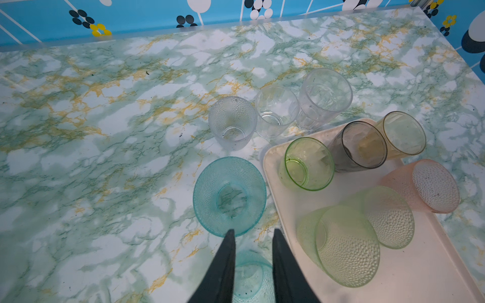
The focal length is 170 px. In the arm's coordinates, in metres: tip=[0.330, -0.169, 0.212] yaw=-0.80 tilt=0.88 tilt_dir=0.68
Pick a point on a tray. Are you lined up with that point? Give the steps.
Tray: pixel (423, 273)
Where the gripper would land if lowered vertically: (242, 230)
Offset right in the image ≈ 0.303 m
Offset up in the image ≈ -0.070 m
Image right, in the arm's axes = (cos(yaw), sin(yaw)) = (cos(-0.80), sin(-0.80)) = (0.697, -0.717)
Image up, in the arm's axes = (-sin(yaw), cos(yaw)) = (0.717, 0.697)
Move = offset right × image right + offset up × image up = 0.303 × (0.697, -0.717) + (-0.070) × (0.717, 0.697) = (0.161, -0.266) m
New position = tip + move = (0.330, -0.169) + (0.161, -0.266) = (0.491, -0.435) m
Distance to move = √(0.161² + (-0.266)²) = 0.311 m
Lined up (within 0.02 m)? 0.311 ≥ 0.02, so no
